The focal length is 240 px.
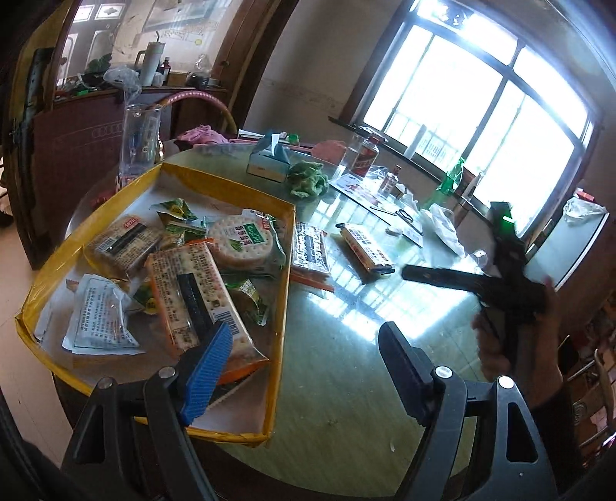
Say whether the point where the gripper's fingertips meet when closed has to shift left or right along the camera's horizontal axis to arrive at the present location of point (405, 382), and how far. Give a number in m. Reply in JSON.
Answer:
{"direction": "right", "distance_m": 0.039}

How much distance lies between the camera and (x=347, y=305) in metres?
0.339

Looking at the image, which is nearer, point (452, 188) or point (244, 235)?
point (244, 235)

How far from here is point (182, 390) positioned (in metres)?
0.063

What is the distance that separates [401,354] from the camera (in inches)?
3.36

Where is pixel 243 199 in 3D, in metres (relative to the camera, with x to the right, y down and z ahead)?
(-0.093, -0.092, 0.339)

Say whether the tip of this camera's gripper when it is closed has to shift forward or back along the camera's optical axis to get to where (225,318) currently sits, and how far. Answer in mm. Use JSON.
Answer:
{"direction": "forward", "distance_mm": 31}

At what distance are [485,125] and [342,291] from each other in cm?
177.8

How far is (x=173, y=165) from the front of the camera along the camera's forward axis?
29.8 centimetres

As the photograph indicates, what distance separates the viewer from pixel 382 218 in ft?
1.933

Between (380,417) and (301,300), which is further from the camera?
(301,300)

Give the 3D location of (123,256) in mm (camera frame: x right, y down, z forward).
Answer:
(-179, -5, 183)

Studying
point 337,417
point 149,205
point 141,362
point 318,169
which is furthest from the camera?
point 318,169

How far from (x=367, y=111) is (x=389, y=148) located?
360mm

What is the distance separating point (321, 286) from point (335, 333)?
0.065m

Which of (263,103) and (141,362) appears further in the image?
(263,103)

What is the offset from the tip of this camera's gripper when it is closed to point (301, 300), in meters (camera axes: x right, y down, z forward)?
(-0.005, 0.017, 0.184)

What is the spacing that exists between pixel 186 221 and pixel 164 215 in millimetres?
31

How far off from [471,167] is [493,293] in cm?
171.6

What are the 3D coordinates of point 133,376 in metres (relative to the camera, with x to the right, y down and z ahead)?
(-0.132, 0.089, 0.131)

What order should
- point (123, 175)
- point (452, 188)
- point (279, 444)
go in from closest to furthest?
point (279, 444) < point (123, 175) < point (452, 188)

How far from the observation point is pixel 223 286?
17.7 centimetres

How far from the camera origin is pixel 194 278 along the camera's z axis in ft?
0.553

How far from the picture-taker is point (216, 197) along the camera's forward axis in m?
0.334

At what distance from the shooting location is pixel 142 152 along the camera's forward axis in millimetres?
332

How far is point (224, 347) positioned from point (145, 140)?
16.83 inches

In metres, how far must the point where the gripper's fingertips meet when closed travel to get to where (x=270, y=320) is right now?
0.089
